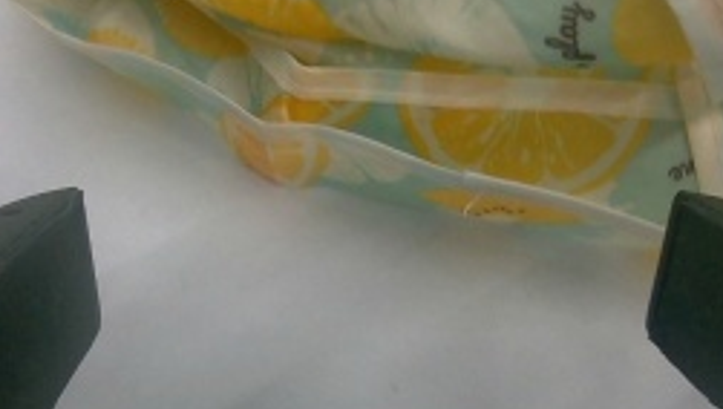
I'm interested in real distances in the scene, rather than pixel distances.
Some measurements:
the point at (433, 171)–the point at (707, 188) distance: 5.9cm
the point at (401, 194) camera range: 14.1cm
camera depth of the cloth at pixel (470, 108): 13.7cm
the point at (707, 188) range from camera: 13.6cm
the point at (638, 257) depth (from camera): 13.9cm
